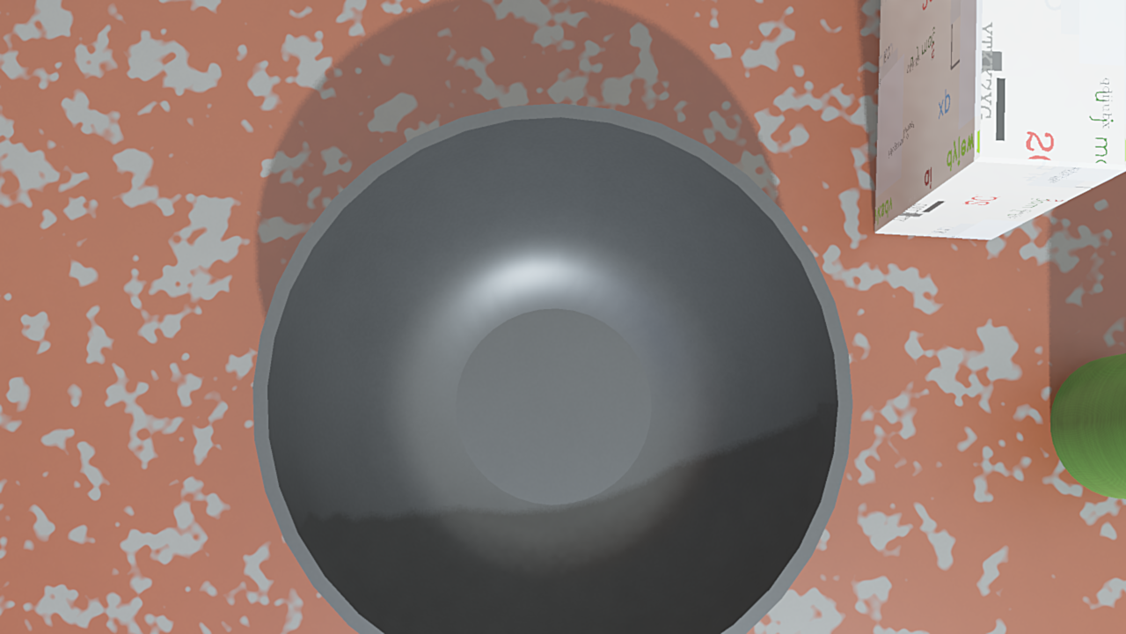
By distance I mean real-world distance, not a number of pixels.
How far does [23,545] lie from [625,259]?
16.2 cm

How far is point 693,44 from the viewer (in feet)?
1.01

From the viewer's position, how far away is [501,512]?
0.29 meters

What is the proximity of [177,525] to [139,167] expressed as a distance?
90 mm

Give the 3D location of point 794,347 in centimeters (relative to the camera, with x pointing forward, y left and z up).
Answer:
(26.5, -5.1, -0.7)

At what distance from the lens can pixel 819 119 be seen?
306 millimetres

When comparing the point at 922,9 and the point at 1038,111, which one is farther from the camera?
the point at 922,9

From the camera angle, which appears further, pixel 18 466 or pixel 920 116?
pixel 18 466

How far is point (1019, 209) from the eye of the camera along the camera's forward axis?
0.875ft

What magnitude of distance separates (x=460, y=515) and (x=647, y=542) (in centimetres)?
4.5

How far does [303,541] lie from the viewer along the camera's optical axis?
0.798 feet

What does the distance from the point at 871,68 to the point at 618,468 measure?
12.1 centimetres

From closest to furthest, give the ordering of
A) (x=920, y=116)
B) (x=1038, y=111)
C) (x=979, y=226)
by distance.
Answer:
(x=1038, y=111) < (x=920, y=116) < (x=979, y=226)

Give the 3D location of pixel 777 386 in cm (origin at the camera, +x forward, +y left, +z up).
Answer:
(27.2, -4.8, -1.6)

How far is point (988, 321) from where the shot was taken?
0.30 meters

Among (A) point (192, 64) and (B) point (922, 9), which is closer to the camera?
(B) point (922, 9)

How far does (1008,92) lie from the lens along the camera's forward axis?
23.0 cm

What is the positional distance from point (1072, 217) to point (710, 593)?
0.14 metres

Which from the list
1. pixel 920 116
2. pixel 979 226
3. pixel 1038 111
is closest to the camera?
pixel 1038 111

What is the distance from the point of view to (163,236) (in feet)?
0.99

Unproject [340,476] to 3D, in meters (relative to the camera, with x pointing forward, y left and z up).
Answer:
(0.270, 0.050, -0.036)

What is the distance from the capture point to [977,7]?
0.23 meters

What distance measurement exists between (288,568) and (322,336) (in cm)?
6.3
